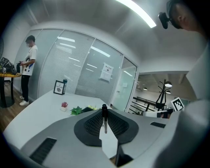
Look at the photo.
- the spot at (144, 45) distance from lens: 1.65 m
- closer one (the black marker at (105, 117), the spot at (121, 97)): The black marker at (105, 117)
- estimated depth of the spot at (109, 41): 1.38 m
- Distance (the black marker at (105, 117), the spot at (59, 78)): 1.42 m
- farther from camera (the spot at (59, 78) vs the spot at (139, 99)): The spot at (139, 99)
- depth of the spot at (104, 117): 0.10 m
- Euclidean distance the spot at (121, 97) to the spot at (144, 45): 2.88 m
